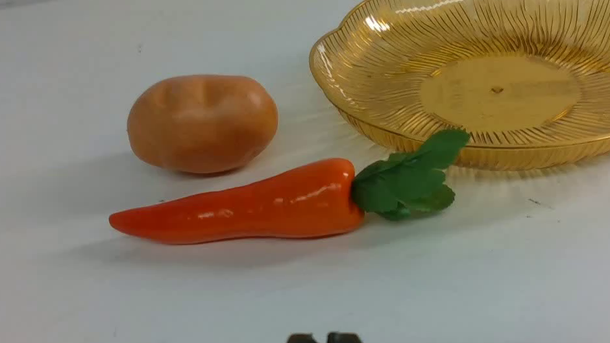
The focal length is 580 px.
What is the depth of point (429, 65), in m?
0.44
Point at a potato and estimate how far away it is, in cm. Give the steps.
Position in the image: (204, 117)
Endpoints: (128, 124), (277, 124)
Span in the image = 277 − 128 = 149 px
Real span ≈ 9.1 cm
Distance from the camera = focal length × real span / span in the image = 580 × 9.1 / 149 = 35.4 cm
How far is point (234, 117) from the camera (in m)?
0.35
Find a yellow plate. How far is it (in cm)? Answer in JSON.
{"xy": [564, 71], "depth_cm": 41.4}
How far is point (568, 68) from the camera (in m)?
0.42
